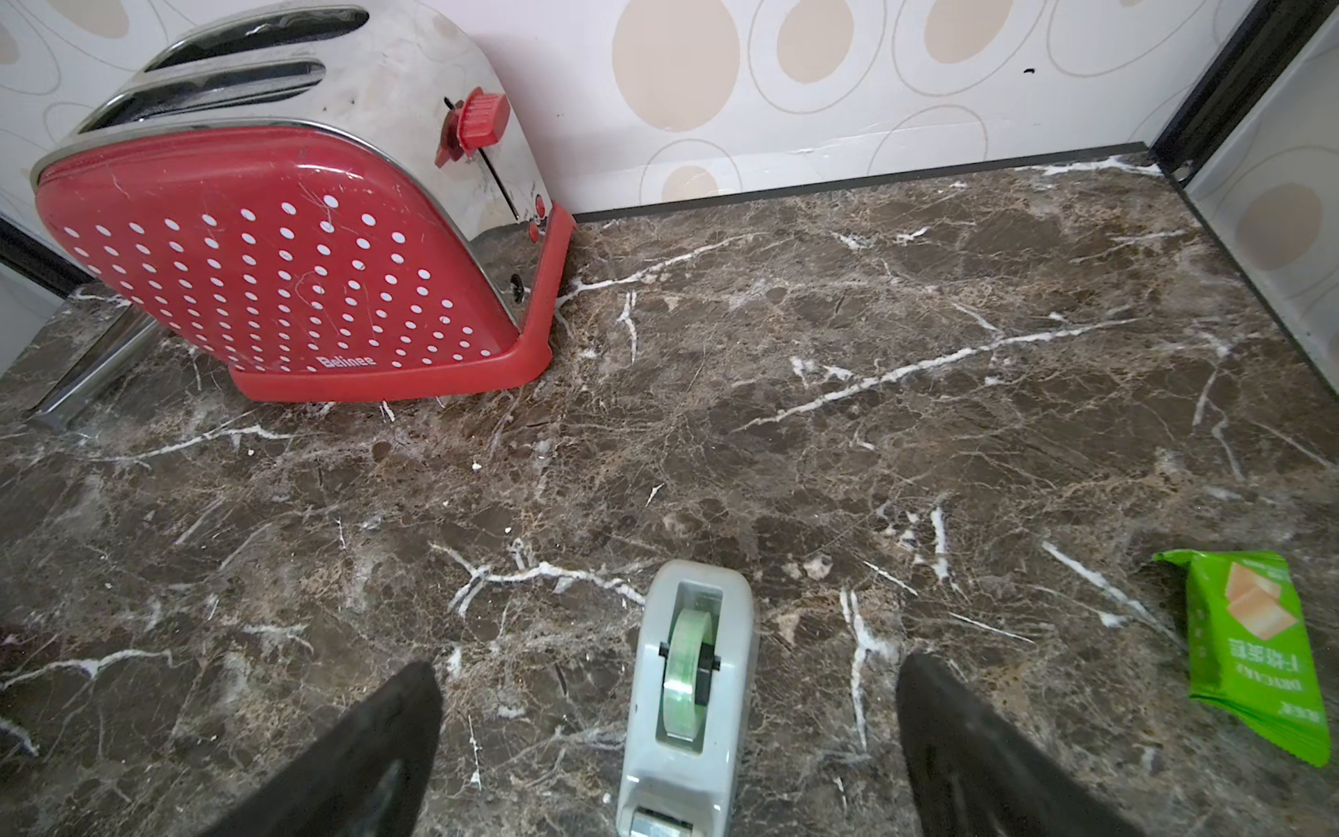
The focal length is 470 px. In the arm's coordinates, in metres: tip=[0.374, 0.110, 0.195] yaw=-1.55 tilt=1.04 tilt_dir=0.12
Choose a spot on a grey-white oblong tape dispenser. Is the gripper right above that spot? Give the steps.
Grey-white oblong tape dispenser: pixel (699, 637)
Going straight down, the gripper lands at: (721, 712)
Gap right in the image ≈ -0.007 m
Gap up in the image ≈ 0.027 m
Image right, in the arm's axes = (cos(yaw), sin(yaw)) = (cos(-1.55), sin(-1.55)) = (0.021, -1.000)
Image up, in the arm's axes = (-sin(yaw), cos(yaw)) = (1.000, 0.021)
Move = gap right * image right + gap up * image up = -0.007 * (0.021, -1.000) + 0.027 * (1.000, 0.021) = (0.027, 0.008) m
Goal = tip + move = (0.374, 0.110) + (0.027, 0.008) = (0.401, 0.118) m
Length of the move = sqrt(0.027^2 + 0.008^2) = 0.028 m
Lined up (within 0.02 m)? 0.028 >= 0.02, so no
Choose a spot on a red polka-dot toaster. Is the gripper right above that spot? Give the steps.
Red polka-dot toaster: pixel (300, 190)
Going straight down, the gripper lands at: (721, 712)
Gap right in the image ≈ -0.190 m
Gap up in the image ≈ 0.204 m
Image right, in the arm's axes = (cos(yaw), sin(yaw)) = (cos(-1.55), sin(-1.55)) = (0.021, -1.000)
Image up, in the arm's axes = (-sin(yaw), cos(yaw)) = (1.000, 0.021)
Move = gap right * image right + gap up * image up = -0.190 * (0.021, -1.000) + 0.204 * (1.000, 0.021) = (0.200, 0.194) m
Goal = tip + move = (0.374, 0.110) + (0.200, 0.194) = (0.574, 0.304) m
Length of the move = sqrt(0.200^2 + 0.194^2) = 0.279 m
Lined up (within 0.02 m)? 0.279 >= 0.02, so no
